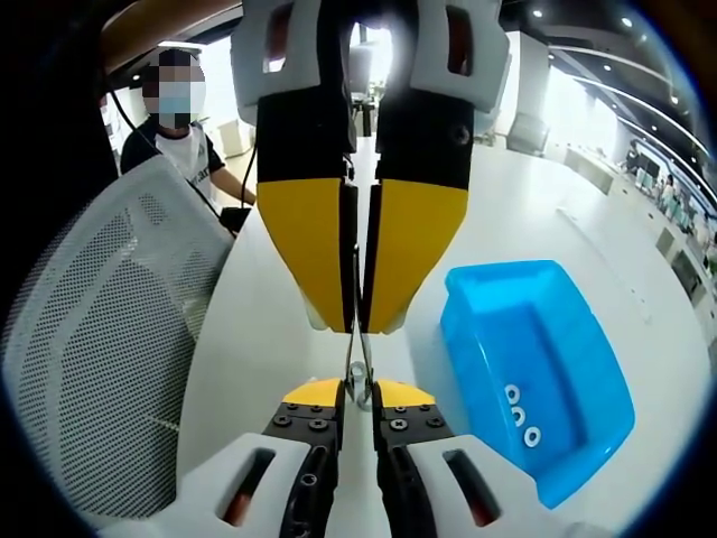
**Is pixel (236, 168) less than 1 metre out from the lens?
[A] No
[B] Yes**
A

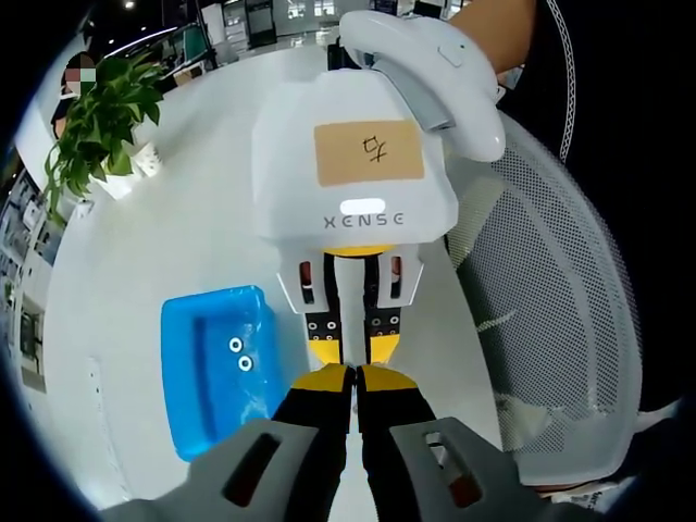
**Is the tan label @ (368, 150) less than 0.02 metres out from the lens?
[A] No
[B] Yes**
A

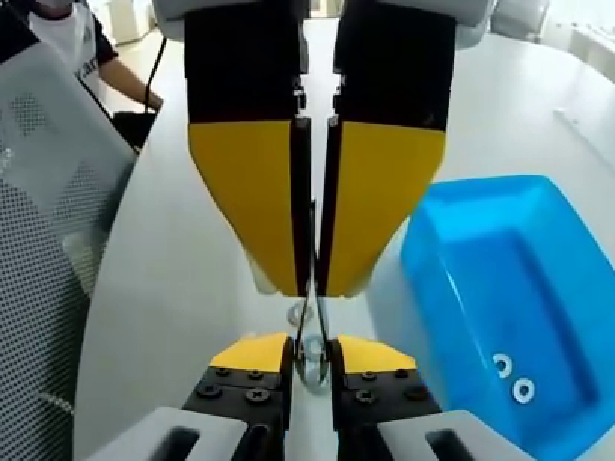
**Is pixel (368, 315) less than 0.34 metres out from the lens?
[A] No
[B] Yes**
B

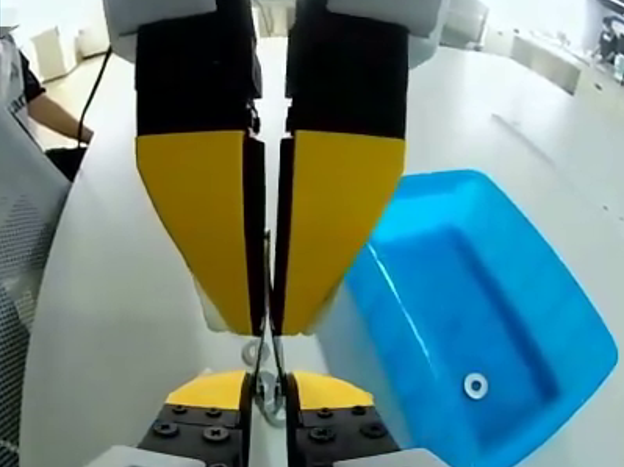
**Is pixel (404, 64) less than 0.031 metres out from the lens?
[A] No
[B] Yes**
A

